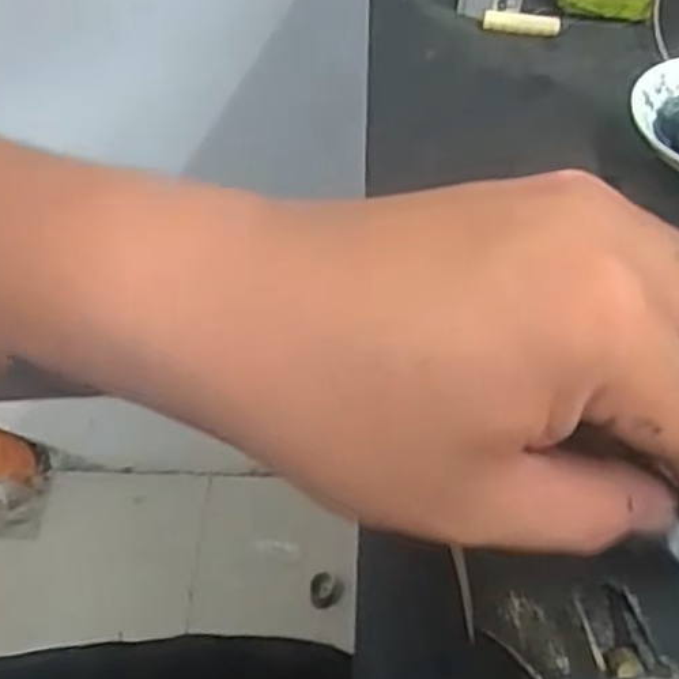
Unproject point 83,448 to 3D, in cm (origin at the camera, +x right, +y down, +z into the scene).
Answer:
(-32.2, 13.9, 119.3)

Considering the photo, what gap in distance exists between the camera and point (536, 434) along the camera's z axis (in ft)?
0.610

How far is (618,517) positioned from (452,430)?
0.054m

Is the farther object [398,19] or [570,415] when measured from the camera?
[398,19]

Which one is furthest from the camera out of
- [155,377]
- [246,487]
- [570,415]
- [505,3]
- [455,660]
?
[246,487]

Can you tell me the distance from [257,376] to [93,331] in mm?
45

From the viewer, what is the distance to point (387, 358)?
0.186 meters

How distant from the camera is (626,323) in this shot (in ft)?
0.576

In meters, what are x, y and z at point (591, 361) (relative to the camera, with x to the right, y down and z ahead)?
(0.050, 0.004, 0.177)

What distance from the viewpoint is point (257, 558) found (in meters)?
1.143

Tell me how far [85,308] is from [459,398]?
0.092 m

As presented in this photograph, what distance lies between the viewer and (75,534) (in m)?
1.192

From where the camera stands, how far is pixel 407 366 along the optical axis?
0.604 ft

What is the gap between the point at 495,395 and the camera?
0.180 m

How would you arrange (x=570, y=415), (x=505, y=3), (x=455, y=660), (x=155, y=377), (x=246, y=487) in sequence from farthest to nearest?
(x=246, y=487)
(x=505, y=3)
(x=455, y=660)
(x=155, y=377)
(x=570, y=415)

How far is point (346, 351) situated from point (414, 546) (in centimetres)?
12.4

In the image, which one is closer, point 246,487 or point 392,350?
point 392,350

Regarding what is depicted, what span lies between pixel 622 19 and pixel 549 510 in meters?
0.411

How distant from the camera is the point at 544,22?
51.5 cm

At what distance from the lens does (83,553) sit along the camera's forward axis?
1172mm

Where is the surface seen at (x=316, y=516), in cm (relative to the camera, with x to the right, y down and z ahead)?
(-2.7, 22.2, 115.1)

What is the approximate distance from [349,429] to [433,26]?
0.398 metres
